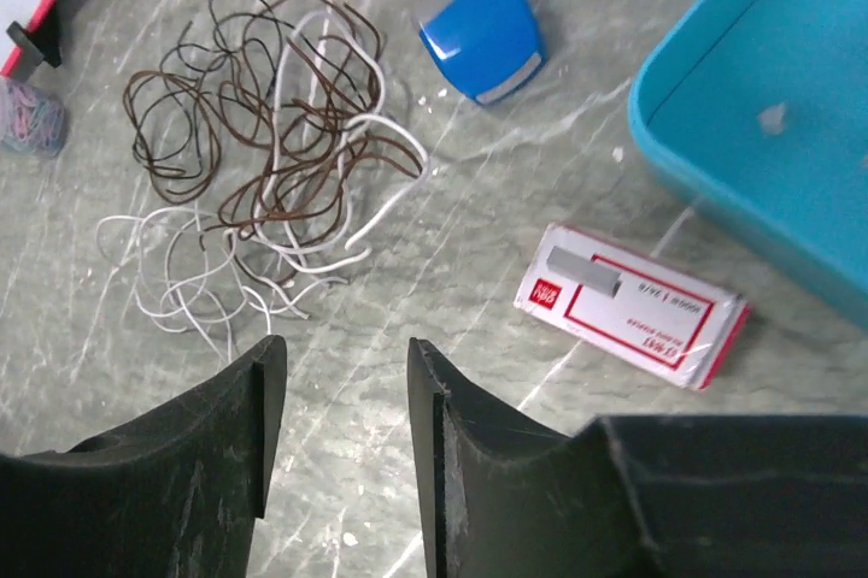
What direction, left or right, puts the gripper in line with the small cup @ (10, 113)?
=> left
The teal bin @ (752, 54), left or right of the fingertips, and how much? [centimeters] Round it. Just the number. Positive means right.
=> 14
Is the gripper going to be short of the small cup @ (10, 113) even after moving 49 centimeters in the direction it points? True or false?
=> false
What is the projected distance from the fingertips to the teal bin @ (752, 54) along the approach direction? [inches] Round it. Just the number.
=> 4
